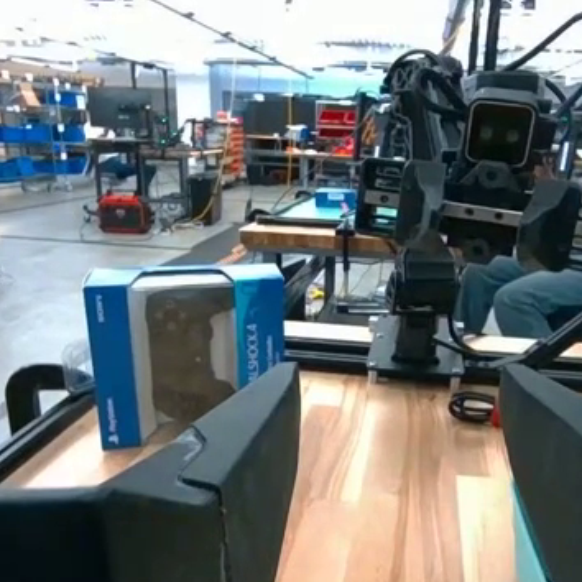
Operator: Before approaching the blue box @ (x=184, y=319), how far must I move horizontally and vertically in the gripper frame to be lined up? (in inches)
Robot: The gripper should go 7.3 in to the left and 5.5 in down.
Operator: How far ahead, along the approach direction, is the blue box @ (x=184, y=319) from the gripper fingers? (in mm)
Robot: The blue box @ (x=184, y=319) is 376 mm ahead.
